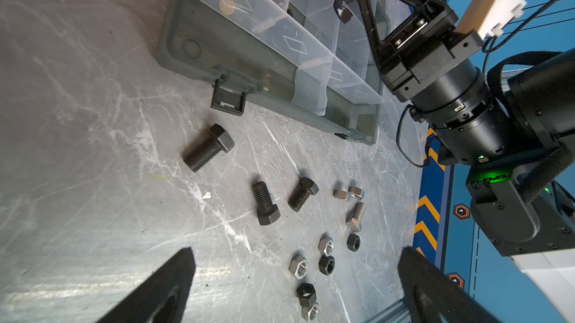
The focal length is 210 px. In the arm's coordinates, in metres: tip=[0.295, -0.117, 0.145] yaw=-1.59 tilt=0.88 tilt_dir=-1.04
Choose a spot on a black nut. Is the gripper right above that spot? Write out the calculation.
Black nut: pixel (306, 293)
Spot straight below the gripper: (184, 195)
Offset right in the picture ≈ 0.154 m
Offset up in the picture ≈ -0.163 m
Picture right, in the arm's axes = (cos(yaw), sin(yaw)) = (cos(-1.59), sin(-1.59)) = (-0.019, -1.000)
Picture up, in the arm's axes = (-sin(yaw), cos(yaw)) = (1.000, -0.019)
Move = offset right * picture right + offset up * picture up = 0.154 * (-0.019, -1.000) + (-0.163) * (1.000, -0.019) = (-0.166, -0.151) m
Goal = tip + move = (0.295, -0.117) + (-0.166, -0.151) = (0.129, -0.268) m
Length of the move = sqrt((-0.166)^2 + (-0.151)^2) = 0.224 m
Lined up (within 0.02 m)? 0.224 >= 0.02, so no
